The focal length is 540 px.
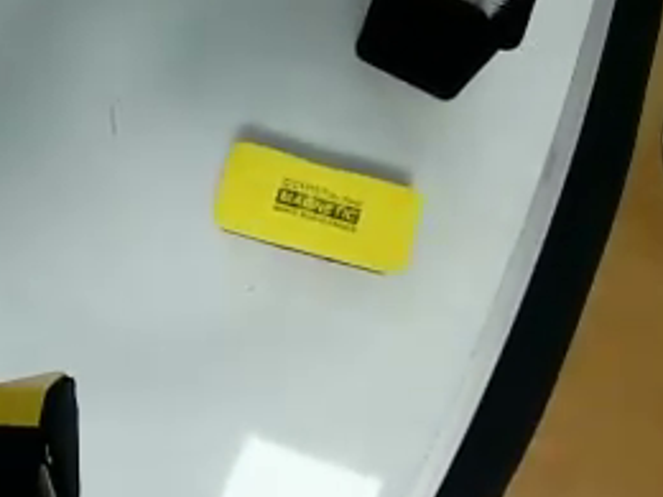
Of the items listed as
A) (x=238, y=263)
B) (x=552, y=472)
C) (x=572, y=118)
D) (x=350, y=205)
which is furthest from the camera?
(x=552, y=472)

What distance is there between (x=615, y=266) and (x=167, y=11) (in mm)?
1182

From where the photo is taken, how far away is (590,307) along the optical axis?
3.794ft

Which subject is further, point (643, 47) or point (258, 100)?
point (643, 47)

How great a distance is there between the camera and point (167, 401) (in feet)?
1.00

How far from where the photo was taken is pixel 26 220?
29.9 centimetres

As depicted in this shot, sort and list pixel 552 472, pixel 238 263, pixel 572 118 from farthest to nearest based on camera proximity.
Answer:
pixel 552 472 → pixel 572 118 → pixel 238 263

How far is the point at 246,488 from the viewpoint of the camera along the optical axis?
305 millimetres

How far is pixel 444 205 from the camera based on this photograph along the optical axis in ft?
1.06

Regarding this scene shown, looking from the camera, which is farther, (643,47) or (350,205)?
(643,47)

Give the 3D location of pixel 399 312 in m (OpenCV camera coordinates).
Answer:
(0.039, 0.038, 0.317)

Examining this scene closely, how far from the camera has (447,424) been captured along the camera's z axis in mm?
317

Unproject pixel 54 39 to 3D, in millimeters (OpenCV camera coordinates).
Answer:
(-188, -130, 305)

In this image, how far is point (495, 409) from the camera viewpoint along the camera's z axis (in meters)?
0.32

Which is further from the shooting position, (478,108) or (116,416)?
(478,108)

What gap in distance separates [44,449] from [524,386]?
303 millimetres

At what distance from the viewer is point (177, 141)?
31.0 cm

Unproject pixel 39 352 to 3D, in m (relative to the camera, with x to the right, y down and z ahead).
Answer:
(-0.182, 0.072, 0.297)

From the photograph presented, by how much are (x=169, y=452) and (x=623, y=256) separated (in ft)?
3.88

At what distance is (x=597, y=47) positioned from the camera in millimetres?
337

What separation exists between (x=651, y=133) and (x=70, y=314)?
4.495 feet

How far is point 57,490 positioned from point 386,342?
24.5 centimetres

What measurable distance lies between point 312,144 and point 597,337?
1090 mm
